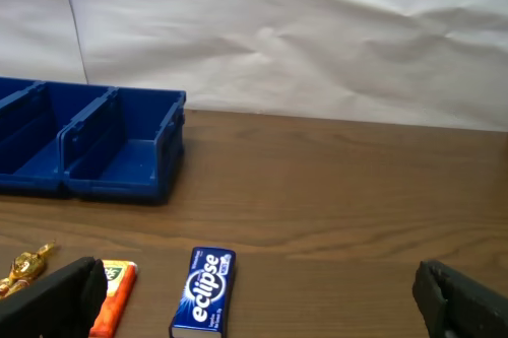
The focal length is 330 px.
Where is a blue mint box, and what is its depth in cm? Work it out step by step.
Position in the image: (202, 311)
Edge pixels: (183, 291), (228, 297)
Size in pixels = sqrt((228 - 183)**2 + (297 - 291)**2) = 45 px
Actual size ~ 3.5 cm
Distance = focal length * actual size / size in pixels = 330 * 3.5 / 45 = 25.7 cm
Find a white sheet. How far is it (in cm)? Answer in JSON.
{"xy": [403, 48], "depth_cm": 55.6}
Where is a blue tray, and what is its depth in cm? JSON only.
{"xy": [97, 129], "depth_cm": 39.1}
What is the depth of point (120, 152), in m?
0.453
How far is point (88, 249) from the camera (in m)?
0.309
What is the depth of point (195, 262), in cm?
27.7
